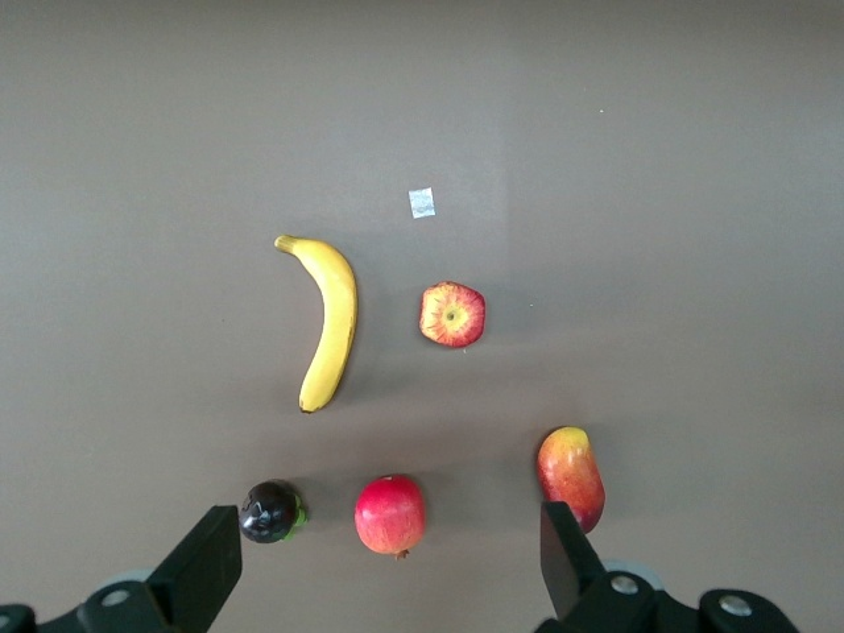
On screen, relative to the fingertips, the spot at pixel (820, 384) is higher.
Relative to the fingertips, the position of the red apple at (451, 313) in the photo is higher.
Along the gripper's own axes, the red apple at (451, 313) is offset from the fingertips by 0.035 metres to the right, 0.041 metres up and 0.349 metres forward.
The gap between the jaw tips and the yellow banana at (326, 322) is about 0.383 metres.
